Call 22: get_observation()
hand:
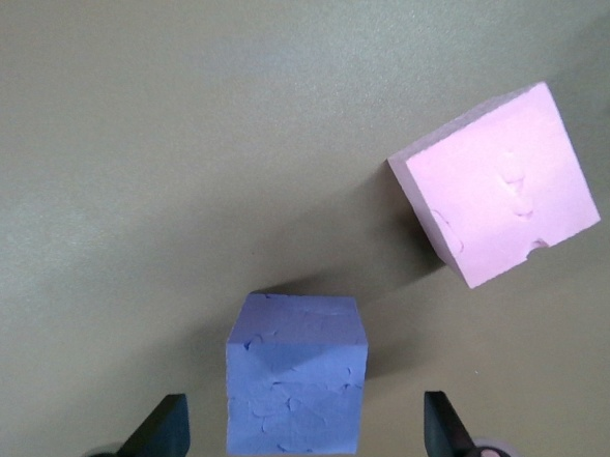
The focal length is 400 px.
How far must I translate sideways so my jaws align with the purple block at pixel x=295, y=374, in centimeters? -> left: 0.6 centimetres
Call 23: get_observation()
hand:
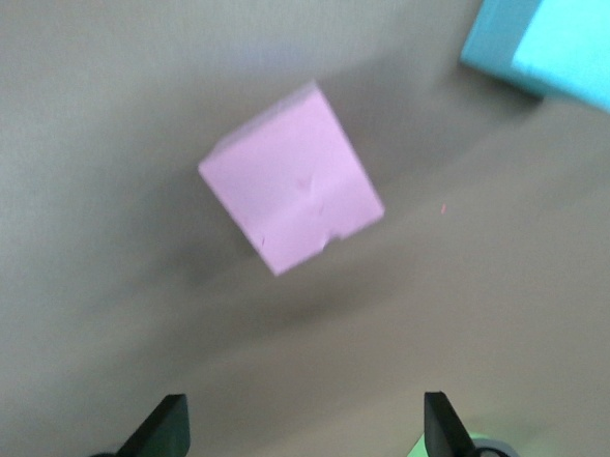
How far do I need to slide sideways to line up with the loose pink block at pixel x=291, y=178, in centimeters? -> left: 0.7 centimetres
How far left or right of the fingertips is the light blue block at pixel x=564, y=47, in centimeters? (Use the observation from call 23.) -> right: 10.1 centimetres
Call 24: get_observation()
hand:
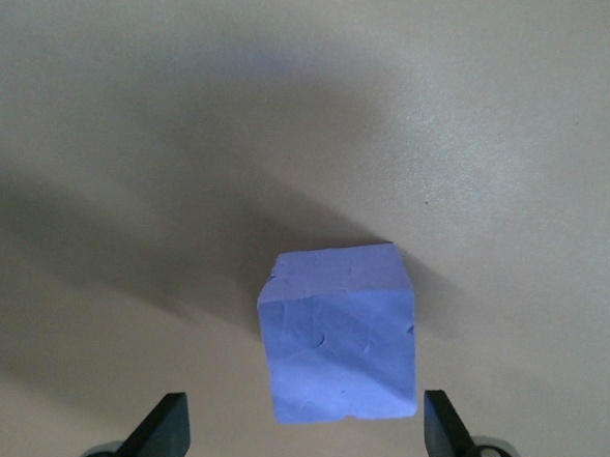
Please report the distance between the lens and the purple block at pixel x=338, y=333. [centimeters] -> 15.5 centimetres
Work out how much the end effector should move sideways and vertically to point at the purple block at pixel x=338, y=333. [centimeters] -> right: 1.2 centimetres and up: 2.8 centimetres
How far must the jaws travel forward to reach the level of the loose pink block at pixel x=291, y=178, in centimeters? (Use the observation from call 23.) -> 1.7 centimetres
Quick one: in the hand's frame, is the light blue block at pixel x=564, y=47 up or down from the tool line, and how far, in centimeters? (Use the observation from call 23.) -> up: 13.9 centimetres
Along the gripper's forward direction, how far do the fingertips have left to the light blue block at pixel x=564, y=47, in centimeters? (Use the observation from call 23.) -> 0.6 centimetres
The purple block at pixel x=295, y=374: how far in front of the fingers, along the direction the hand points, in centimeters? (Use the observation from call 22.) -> 1.2 centimetres
